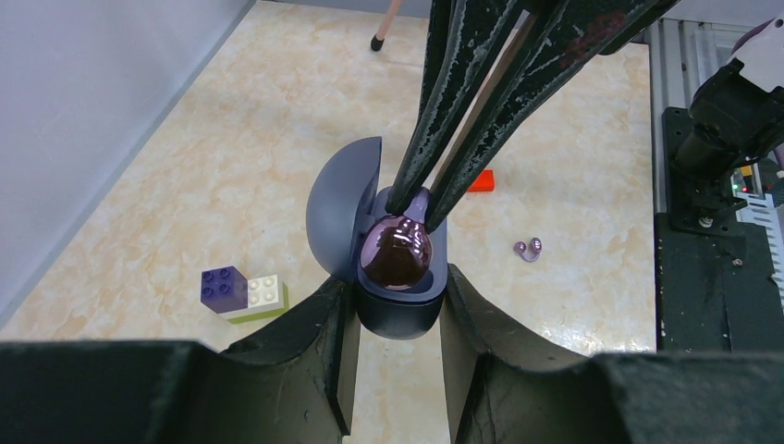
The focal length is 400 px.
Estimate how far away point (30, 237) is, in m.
0.50
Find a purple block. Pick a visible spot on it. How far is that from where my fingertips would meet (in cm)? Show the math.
Where the fingertips would meet: pixel (398, 274), depth ≈ 14.9 cm
Purple block: pixel (224, 282), depth ≈ 38.1 cm
Forward = object depth - fingertip depth = 38.1 - 14.9 = 23.2 cm
Right of the fingertips ≈ -16.7 cm
Down from the fingertips ≈ 3.9 cm
Total distance = √(forward² + right² + down²) = √(23.2² + (-16.7)² + 3.9²) = 28.9 cm
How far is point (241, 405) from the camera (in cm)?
4.8
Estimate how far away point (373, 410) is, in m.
0.39
